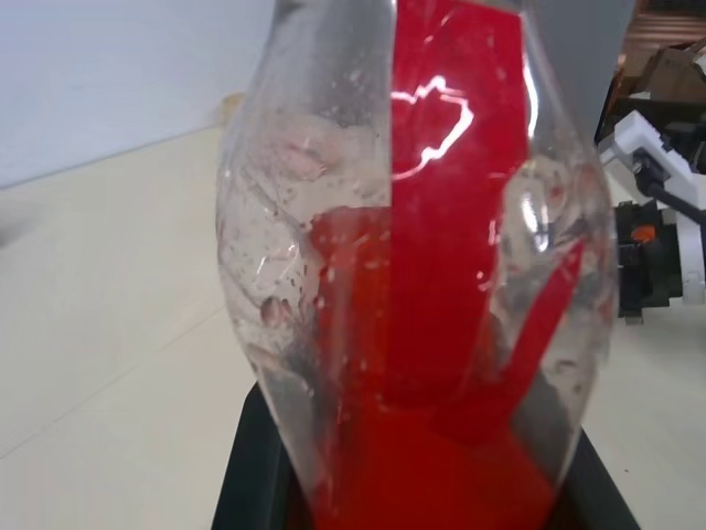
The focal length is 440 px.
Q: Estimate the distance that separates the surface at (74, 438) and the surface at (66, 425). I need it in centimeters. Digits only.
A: 1.3
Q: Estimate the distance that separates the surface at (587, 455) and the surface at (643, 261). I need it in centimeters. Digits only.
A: 23.3
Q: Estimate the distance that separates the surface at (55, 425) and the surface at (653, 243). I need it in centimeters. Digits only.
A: 37.3
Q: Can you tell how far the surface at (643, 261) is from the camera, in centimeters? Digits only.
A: 25.7
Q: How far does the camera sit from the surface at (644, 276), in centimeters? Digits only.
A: 26.0
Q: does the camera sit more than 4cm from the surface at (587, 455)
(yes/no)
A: Yes
